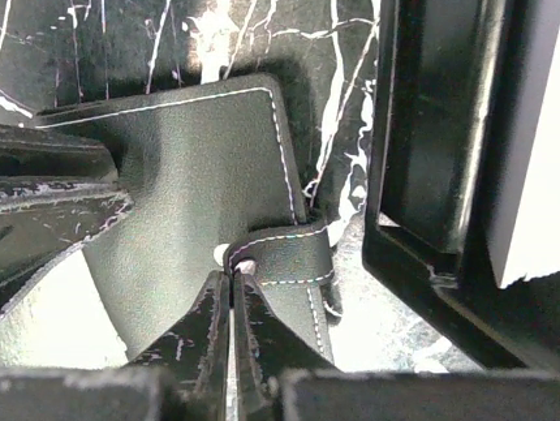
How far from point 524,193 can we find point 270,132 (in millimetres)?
69

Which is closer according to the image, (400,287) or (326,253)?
(400,287)

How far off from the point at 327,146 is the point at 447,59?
0.055 m

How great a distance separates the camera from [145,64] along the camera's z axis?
146mm

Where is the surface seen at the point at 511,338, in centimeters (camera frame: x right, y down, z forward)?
(4.2, 2.3, 9.5)

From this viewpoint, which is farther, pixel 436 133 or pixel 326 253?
pixel 326 253

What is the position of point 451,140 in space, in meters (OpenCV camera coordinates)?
(0.032, -0.013, 0.100)

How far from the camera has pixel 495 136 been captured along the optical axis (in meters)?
0.099

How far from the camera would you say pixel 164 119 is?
14.0 centimetres

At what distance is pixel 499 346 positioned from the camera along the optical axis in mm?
95

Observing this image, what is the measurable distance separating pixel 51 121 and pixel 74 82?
0.015 m

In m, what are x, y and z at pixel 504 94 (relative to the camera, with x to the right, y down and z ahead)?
(0.039, -0.020, 0.093)

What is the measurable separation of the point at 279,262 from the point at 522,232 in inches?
2.91

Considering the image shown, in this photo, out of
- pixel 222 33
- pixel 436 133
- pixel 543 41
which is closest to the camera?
pixel 543 41

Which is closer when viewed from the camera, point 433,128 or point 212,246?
point 433,128

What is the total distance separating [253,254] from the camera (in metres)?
0.148

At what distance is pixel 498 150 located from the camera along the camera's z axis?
0.099m

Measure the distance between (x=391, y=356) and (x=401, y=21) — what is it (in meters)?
0.121

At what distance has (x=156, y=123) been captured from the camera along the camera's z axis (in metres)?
0.140

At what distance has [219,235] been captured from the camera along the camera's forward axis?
153 millimetres

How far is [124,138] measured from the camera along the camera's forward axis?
14.4 centimetres

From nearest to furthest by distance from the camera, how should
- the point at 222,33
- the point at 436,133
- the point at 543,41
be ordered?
the point at 543,41 < the point at 436,133 < the point at 222,33

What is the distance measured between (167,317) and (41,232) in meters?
0.062
